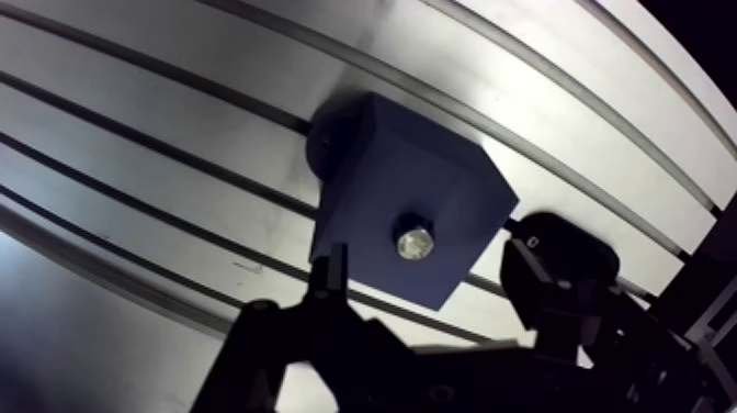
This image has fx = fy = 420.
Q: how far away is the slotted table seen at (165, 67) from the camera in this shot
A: roughly 9.0 in
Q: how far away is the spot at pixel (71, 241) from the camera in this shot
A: roughly 11.3 in
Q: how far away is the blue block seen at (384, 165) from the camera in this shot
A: roughly 7.0 in
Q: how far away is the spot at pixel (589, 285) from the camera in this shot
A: roughly 10.1 in
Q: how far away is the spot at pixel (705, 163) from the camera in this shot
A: roughly 9.5 in
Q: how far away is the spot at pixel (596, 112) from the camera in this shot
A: roughly 9.1 in
